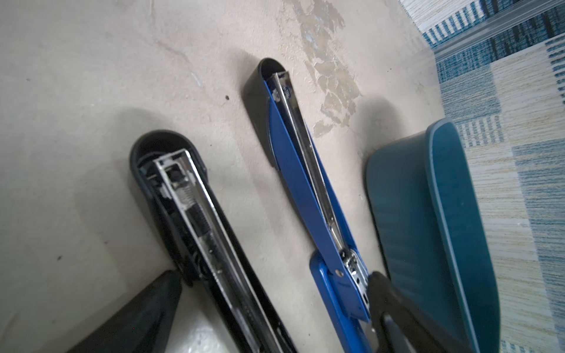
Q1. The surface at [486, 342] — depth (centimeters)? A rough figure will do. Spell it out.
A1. twenty-two centimetres

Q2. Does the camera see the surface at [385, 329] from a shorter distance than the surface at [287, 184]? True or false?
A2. true

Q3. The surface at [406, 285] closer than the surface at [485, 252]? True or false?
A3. true

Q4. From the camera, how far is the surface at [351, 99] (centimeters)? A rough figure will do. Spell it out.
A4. twenty-three centimetres

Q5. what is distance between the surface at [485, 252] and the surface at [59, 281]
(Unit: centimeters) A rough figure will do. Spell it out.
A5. forty-two centimetres

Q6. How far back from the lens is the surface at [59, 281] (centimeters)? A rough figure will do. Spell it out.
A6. eight centimetres

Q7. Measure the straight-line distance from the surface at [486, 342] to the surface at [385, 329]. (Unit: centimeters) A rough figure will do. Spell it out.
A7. twenty-seven centimetres

